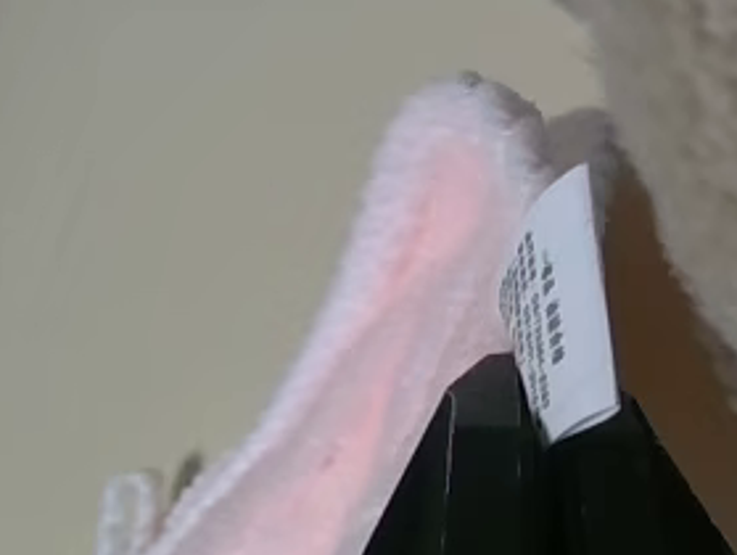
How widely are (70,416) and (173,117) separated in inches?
5.26

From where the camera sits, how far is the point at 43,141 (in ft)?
2.051

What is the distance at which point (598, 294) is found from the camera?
113 mm

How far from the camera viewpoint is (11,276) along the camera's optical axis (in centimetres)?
59.9

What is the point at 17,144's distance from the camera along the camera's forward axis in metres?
0.688

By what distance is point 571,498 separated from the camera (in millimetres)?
94

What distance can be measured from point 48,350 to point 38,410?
29mm

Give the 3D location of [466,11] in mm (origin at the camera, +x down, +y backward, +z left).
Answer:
(-69, -272, -25)

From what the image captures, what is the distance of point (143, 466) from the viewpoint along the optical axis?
36.9 cm

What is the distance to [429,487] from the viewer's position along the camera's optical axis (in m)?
0.099

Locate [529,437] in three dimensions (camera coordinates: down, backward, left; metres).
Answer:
(0.016, -0.104, -0.016)

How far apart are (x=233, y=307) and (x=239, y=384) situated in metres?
0.030

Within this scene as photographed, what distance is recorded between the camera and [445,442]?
0.342 ft

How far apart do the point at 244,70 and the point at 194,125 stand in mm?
40

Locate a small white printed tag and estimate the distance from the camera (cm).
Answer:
[558,302], 11.7 cm

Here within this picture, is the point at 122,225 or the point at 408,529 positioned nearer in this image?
the point at 408,529
